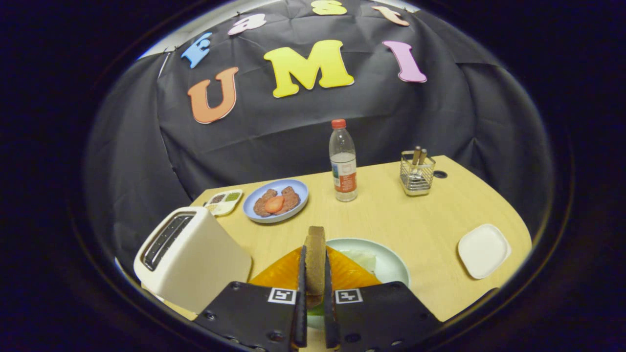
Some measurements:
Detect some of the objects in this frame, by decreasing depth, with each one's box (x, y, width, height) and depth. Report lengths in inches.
orange letter: [188, 67, 50, 57]; 22.9 in
blue plate: [243, 179, 66, 44]; 20.0 in
brown meat patty: [274, 186, 26, 29]; 17.7 in
brown meat patty: [253, 189, 24, 28]; 17.1 in
metal wire basket: [400, 151, 36, 45]; 15.2 in
clear plastic bottle: [329, 119, 28, 83]; 14.0 in
light green plate: [307, 238, 103, 91]; 7.9 in

